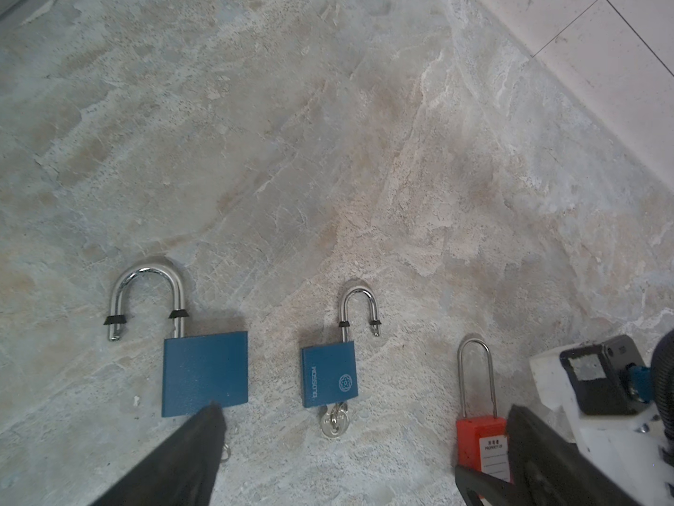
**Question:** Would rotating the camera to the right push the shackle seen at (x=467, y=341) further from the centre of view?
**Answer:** No.

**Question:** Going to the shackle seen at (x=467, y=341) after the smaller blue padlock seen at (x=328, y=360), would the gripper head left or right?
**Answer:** Right.

